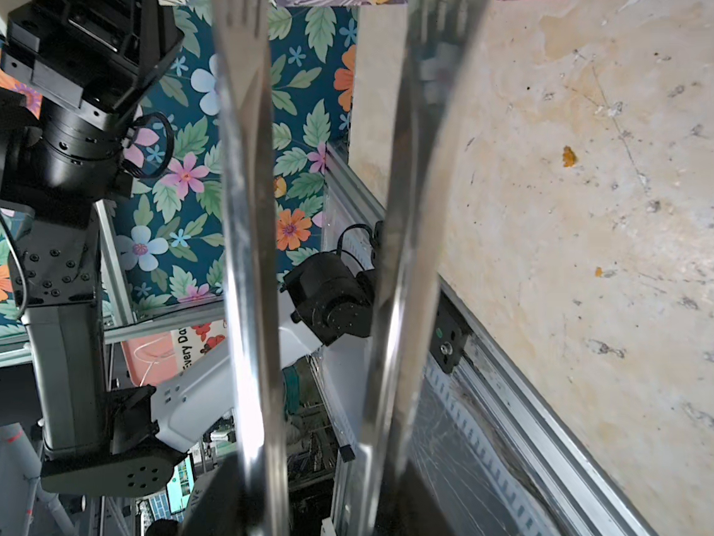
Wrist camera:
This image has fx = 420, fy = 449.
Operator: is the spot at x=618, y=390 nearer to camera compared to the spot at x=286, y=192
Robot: Yes
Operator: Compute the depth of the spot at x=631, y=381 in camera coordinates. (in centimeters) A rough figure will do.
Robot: Approx. 30 cm
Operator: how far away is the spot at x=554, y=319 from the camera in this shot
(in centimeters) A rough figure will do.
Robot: Approx. 35 cm
